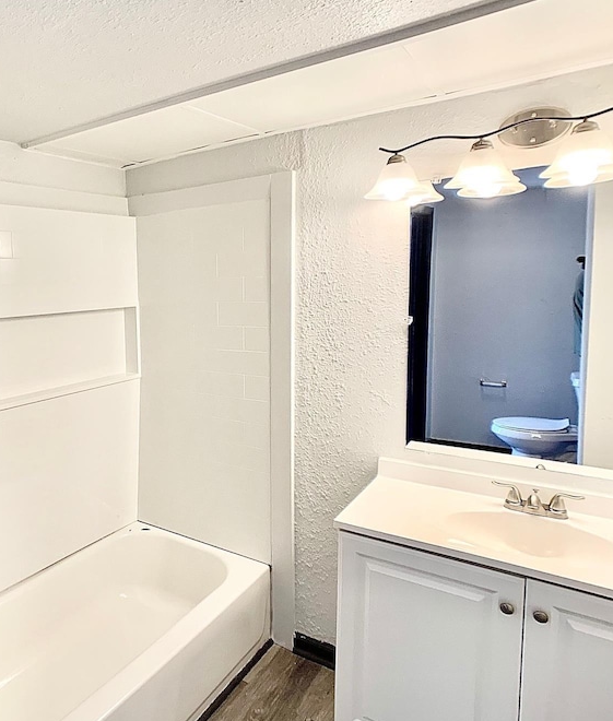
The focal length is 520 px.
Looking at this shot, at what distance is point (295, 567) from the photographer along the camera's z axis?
2.25 metres

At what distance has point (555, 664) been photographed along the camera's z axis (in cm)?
135

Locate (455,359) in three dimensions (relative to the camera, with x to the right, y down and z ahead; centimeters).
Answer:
(54, 0, 189)

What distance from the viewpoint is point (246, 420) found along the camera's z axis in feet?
7.52

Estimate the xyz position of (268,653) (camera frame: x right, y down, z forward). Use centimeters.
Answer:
(-17, 128, 228)

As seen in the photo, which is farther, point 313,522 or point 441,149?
point 313,522

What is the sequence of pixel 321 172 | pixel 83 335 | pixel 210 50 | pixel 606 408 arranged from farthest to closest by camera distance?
pixel 83 335, pixel 321 172, pixel 606 408, pixel 210 50

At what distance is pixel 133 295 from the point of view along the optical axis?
2553 millimetres

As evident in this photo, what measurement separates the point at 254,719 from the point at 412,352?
1.49m

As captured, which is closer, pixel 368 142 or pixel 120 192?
pixel 368 142

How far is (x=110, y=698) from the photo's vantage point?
1589mm

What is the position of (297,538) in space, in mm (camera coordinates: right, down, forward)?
(-37, 759, 2235)

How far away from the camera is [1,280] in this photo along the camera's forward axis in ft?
6.64

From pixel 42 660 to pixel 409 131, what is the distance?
248cm

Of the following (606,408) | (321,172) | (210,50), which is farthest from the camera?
(321,172)

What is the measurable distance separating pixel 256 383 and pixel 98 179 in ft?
4.10

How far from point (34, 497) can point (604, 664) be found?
2106 millimetres

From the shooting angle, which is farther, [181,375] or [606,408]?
[181,375]

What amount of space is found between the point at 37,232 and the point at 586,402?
2.17m

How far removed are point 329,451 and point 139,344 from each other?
114 centimetres

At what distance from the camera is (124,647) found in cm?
220

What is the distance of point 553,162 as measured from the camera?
1.54 metres

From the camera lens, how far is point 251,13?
1143 millimetres
